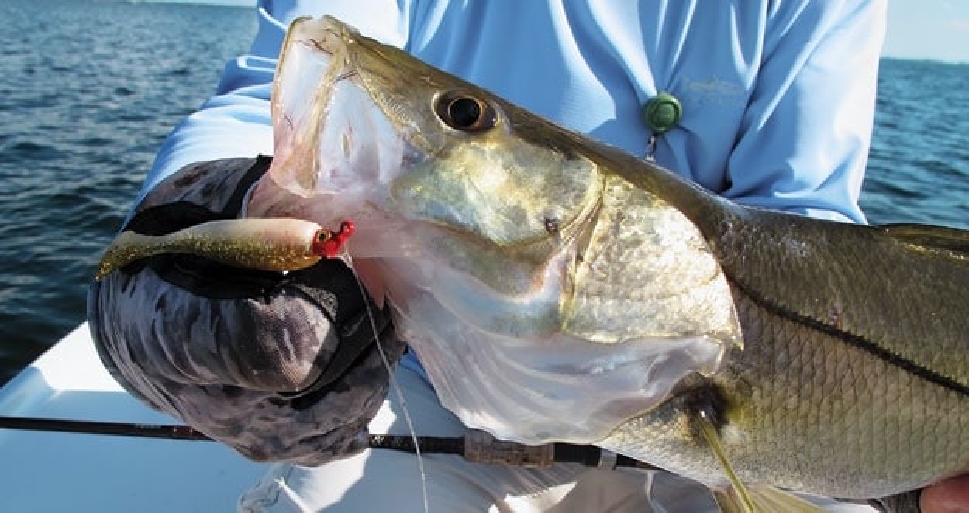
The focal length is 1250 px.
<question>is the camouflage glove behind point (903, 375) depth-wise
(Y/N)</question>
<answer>N</answer>
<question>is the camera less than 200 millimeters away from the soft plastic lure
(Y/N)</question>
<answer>N</answer>
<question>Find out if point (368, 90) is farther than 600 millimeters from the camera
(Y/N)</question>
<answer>N</answer>
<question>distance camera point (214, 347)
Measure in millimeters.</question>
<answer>485 millimeters</answer>
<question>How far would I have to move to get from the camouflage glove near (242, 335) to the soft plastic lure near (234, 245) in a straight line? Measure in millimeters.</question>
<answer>40 millimeters</answer>
